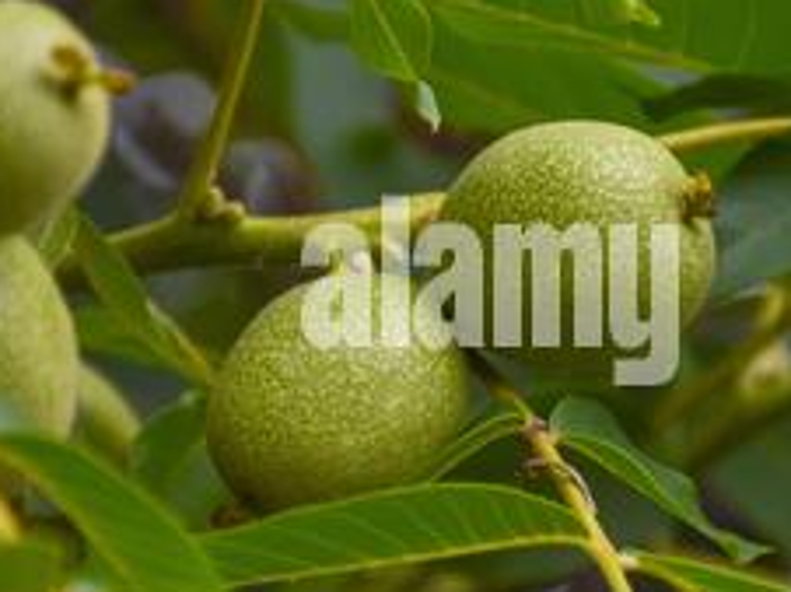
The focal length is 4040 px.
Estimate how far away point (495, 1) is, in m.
0.741
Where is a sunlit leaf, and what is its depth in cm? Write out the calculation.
Pixel: (390, 530)
Opposite edges: (208, 551), (568, 513)
Size in pixels = √((568 - 208)² + (551 - 513)²) = 362 px
Physical size ≈ 5.7 cm
Distance = focal length · physical size / size in pixels = 4040 · 5.7 / 362 = 63.6 cm
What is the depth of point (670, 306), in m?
0.700
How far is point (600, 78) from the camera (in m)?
0.789
